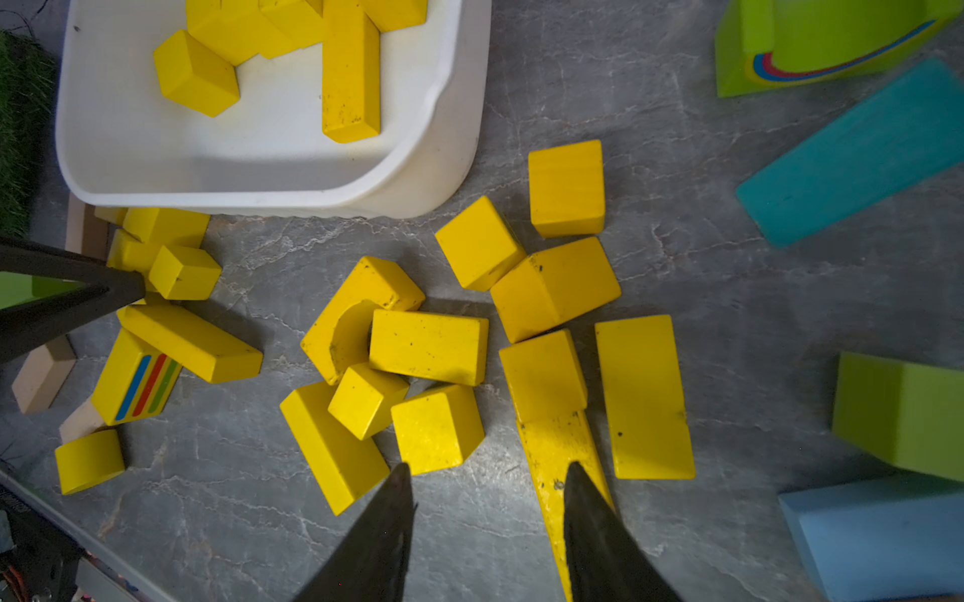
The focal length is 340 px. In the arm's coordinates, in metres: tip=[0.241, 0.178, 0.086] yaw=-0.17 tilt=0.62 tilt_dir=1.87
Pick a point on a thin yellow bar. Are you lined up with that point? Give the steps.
Thin yellow bar: pixel (548, 447)
Spot straight below the gripper: (527, 425)
Offset right in the image ~ 0.009 m
Offset up in the image ~ -0.008 m
Image right, in the arm's axes = (cos(yaw), sin(yaw)) = (cos(-0.17), sin(-0.17)) = (0.986, -0.169)
Image up, in the arm's axes = (-sin(yaw), cos(yaw)) = (0.169, 0.986)
Move = offset right * image right + offset up * image up = 0.009 * (0.986, -0.169) + (-0.008) * (0.169, 0.986) = (0.008, -0.009) m
Goal = tip + move = (0.241, 0.178) + (0.008, -0.009) = (0.249, 0.169) m
Distance to move = sqrt(0.008**2 + (-0.009)**2) = 0.012 m
Lined up (within 0.02 m)? 0.012 < 0.02, so yes
